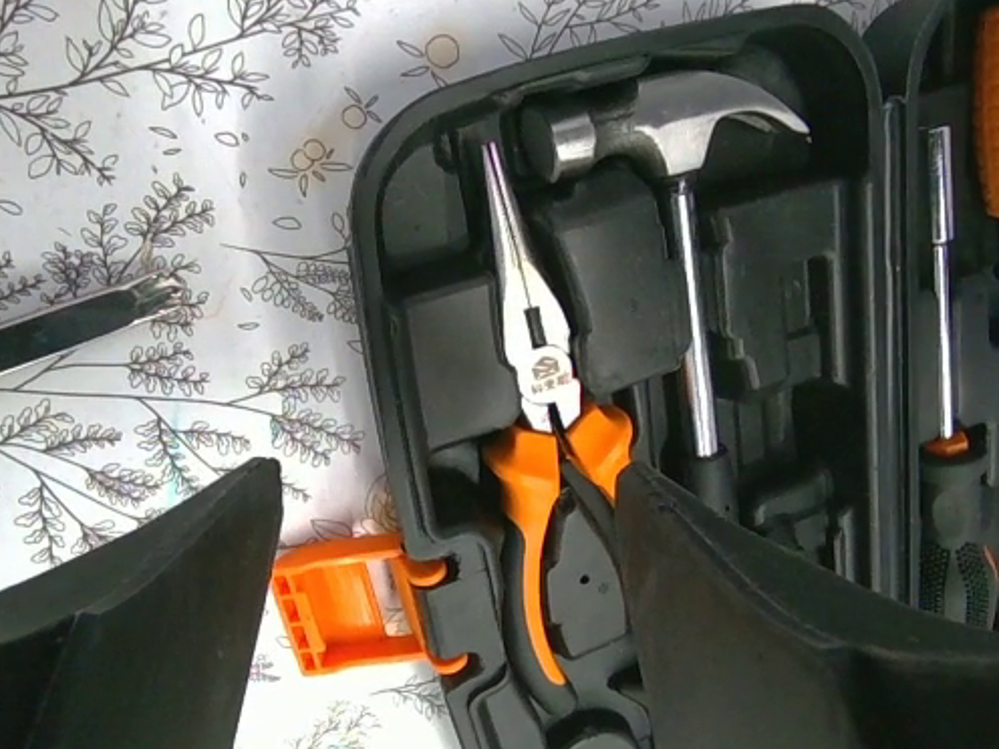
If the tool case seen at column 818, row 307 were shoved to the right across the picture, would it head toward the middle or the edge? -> the edge
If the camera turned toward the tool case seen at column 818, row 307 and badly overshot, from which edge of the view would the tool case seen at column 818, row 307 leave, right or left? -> left
